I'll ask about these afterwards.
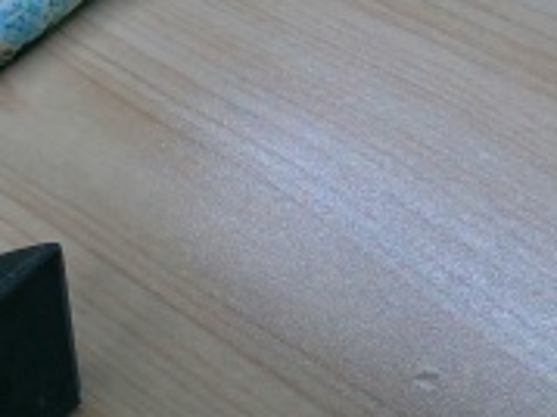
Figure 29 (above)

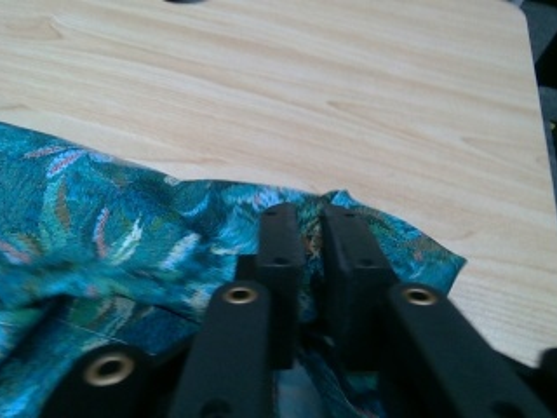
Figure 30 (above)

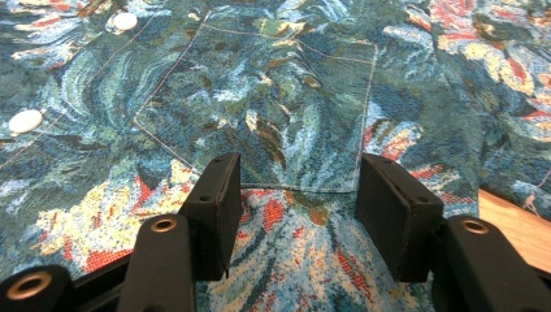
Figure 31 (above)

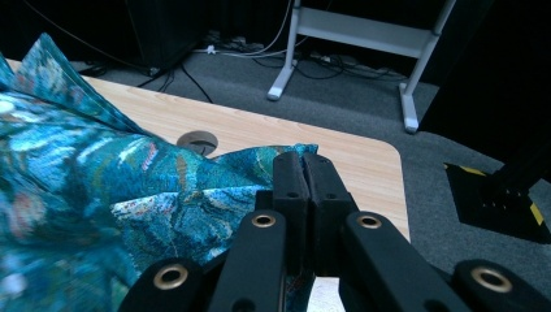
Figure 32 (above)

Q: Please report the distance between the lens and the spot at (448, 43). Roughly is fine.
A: 1551mm
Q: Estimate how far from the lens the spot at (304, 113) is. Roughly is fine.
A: 1441mm
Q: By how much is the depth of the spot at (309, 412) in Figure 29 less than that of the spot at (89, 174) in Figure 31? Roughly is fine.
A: 55mm
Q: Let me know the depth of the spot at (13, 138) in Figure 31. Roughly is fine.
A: 161mm
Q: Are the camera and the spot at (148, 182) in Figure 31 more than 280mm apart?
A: no
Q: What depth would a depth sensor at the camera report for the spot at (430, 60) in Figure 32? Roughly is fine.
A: 1639mm
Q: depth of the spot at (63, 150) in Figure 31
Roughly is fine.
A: 159mm
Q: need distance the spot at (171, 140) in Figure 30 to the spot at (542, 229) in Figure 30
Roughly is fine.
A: 182mm
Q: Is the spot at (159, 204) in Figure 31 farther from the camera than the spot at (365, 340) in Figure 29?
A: yes
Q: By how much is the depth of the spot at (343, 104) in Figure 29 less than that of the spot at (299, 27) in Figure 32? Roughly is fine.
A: 1452mm
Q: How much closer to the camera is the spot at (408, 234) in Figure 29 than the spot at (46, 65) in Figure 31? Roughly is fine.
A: 82mm
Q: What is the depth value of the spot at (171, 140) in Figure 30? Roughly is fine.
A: 190mm
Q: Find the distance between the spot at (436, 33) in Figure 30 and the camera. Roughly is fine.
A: 262mm
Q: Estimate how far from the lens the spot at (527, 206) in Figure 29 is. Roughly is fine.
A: 107mm
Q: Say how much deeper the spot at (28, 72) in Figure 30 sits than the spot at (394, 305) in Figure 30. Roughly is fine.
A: 144mm
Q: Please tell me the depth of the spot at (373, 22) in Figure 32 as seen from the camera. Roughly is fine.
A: 1477mm
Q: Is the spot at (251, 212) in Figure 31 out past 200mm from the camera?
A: no
